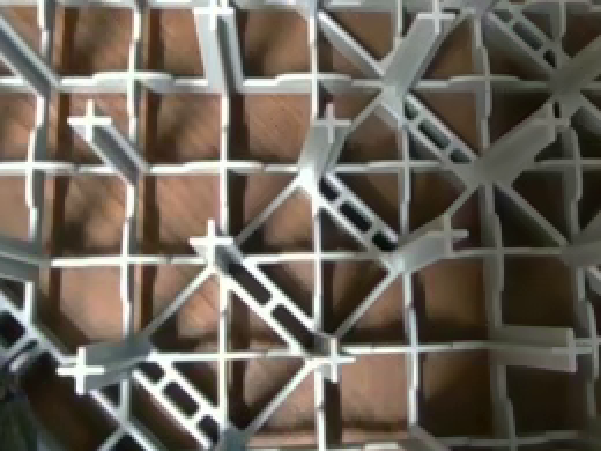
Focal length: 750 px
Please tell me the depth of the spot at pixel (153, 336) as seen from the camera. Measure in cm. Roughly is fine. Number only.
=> 31
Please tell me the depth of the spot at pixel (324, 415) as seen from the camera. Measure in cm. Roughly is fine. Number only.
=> 31
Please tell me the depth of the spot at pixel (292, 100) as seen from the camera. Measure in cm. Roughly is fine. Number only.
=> 33
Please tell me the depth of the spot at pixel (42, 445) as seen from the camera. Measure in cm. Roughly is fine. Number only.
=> 30
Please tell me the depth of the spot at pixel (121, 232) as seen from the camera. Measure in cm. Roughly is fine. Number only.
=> 32
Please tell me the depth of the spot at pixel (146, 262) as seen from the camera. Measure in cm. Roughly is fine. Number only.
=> 31
